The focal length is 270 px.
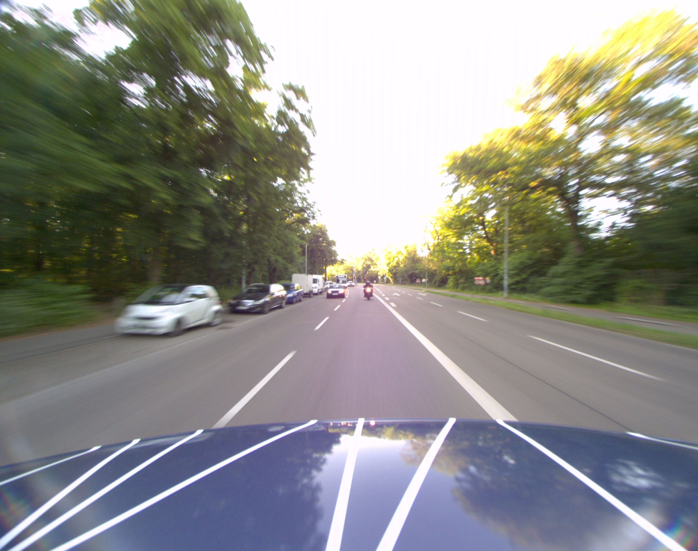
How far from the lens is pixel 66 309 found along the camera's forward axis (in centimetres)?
939

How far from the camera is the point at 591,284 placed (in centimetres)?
1519

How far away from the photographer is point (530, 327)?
9.23 meters

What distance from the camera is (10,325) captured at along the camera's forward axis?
25.9 ft

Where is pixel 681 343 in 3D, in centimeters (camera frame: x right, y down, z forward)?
(840, 172, 630)

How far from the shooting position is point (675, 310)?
10498mm

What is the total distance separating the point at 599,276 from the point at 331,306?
15057 millimetres

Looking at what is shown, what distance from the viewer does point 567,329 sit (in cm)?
895

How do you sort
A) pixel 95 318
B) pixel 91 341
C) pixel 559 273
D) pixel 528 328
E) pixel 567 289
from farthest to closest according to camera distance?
1. pixel 559 273
2. pixel 567 289
3. pixel 95 318
4. pixel 528 328
5. pixel 91 341

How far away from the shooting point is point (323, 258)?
64438 millimetres

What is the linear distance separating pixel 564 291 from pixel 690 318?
20.8 ft

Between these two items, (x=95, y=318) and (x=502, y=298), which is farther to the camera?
(x=502, y=298)

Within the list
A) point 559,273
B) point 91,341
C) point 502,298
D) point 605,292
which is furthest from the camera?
point 502,298

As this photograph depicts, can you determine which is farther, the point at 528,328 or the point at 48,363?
the point at 528,328

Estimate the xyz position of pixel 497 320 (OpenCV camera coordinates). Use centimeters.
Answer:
(619, 190, 1083)

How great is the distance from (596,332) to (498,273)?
17627 millimetres

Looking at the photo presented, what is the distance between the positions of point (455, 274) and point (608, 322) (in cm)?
2970

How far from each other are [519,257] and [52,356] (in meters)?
26.6

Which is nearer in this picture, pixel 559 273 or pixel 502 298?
pixel 559 273

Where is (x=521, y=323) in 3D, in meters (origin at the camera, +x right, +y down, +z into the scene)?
(6.67, 1.87, 9.97)

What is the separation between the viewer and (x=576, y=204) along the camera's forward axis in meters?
15.5

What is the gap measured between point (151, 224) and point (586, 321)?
18732mm

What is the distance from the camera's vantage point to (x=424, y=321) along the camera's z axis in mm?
10774
